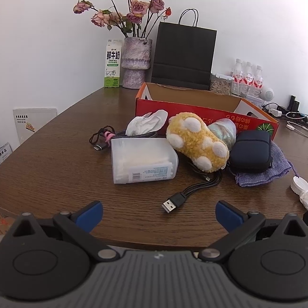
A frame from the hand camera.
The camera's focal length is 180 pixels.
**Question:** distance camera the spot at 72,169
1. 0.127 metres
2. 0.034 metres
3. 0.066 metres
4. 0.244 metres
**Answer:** 4.

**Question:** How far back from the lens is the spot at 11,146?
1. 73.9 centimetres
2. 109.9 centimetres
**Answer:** 2.

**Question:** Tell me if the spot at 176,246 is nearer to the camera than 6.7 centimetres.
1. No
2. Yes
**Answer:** 1.

